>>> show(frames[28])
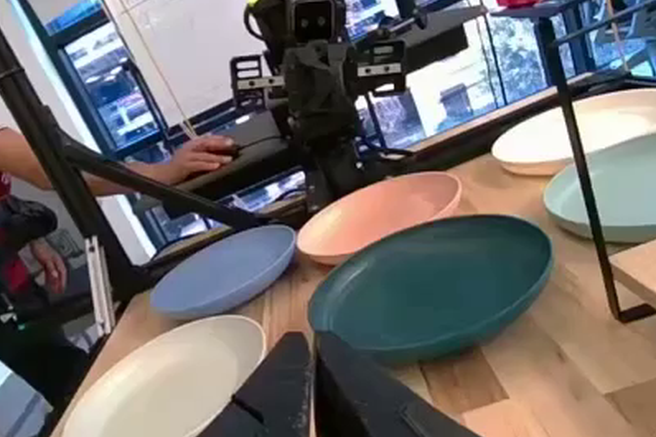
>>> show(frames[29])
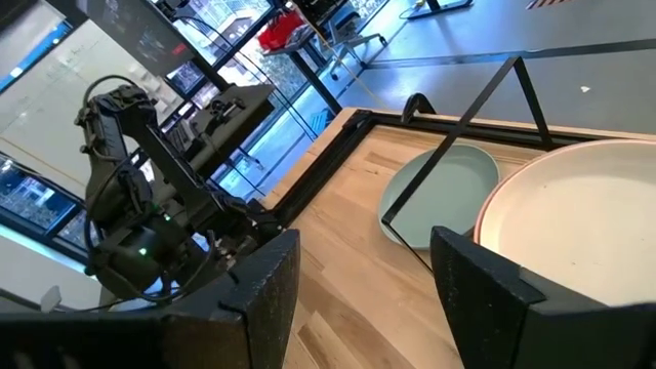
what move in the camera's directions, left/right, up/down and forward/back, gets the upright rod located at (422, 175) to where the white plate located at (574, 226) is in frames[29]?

Right: 6.0 inches / down: 1.9 inches / forward: 1.0 inches.

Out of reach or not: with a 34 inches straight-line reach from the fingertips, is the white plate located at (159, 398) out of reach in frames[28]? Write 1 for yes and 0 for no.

0

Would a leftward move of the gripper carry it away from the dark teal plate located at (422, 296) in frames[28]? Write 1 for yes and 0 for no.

1

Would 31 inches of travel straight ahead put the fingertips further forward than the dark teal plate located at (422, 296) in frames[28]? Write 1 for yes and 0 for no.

1

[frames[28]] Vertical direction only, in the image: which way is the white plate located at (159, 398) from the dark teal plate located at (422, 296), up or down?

Down.

